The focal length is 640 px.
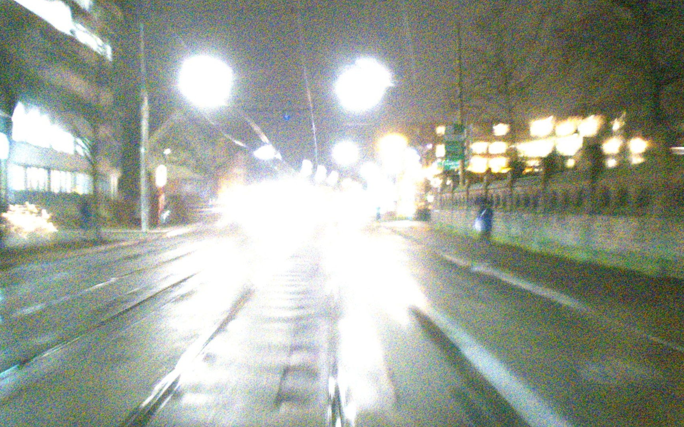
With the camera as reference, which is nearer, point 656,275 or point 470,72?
point 656,275

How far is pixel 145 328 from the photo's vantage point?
8092 mm

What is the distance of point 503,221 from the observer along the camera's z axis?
79.6ft

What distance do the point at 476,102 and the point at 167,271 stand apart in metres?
19.7

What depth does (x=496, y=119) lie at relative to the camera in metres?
31.1

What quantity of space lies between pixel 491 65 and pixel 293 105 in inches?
421

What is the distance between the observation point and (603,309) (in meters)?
9.92

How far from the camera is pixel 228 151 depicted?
190 feet

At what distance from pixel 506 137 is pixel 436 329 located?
966 inches

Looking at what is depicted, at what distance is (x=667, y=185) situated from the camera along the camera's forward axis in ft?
41.3

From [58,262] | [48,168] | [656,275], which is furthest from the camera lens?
[48,168]

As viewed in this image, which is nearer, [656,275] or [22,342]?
[22,342]

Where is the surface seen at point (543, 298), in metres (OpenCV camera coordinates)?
(3.64, 1.47, 11.64)

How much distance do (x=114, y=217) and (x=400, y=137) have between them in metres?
27.3

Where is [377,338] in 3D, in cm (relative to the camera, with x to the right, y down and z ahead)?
(43, 143, 775)

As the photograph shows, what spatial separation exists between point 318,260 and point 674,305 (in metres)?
10.9

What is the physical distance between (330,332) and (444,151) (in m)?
25.4

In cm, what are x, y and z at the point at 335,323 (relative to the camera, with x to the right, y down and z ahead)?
(-9, 140, 857)

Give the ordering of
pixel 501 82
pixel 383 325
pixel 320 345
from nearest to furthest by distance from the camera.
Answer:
pixel 320 345 → pixel 383 325 → pixel 501 82

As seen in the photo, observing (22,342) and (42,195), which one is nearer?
(22,342)

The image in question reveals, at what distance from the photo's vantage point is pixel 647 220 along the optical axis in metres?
13.5

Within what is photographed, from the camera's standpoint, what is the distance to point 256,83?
3514 cm

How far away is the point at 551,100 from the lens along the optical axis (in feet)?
79.7
